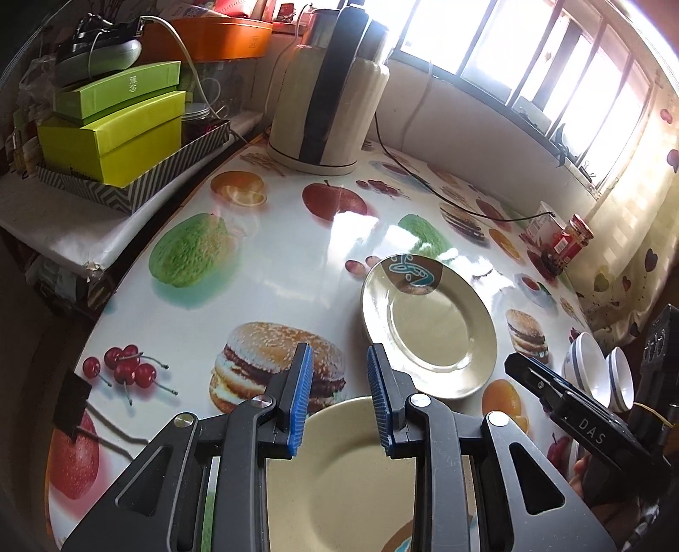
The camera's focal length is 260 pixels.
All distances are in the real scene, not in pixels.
Please compute the straight-line distance between point <340, 117> and point <158, 115>.
23.5 cm.
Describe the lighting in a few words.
Bright daylight from the window, with glare.
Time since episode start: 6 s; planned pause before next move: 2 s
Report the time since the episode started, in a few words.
6 seconds
Any idea how far the cream kettle located at <327, 98> is from point <270, 296>?
24.1 cm.
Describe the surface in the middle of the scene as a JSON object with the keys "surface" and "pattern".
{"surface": "glossy white tabletop", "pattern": "printed fruits and burgers"}
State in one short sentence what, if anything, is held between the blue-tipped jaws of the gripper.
The gripper's jaws are open and hold nothing between them.
